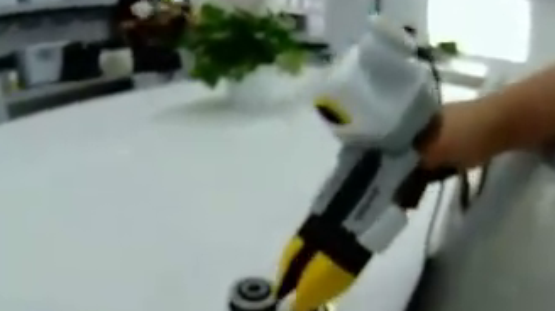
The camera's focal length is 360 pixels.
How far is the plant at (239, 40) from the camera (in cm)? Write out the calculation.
True size ≈ 29.0 cm
Opposite edges: (187, 48), (293, 33)
Size in pixels = √((293 − 187)² + (48 − 33)²) = 107 px
Depth = focal length × true size ÷ size in pixels = 360 × 29.0 ÷ 107 = 97.6 cm
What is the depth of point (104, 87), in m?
2.739
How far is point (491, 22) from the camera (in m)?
3.797
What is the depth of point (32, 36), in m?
2.190
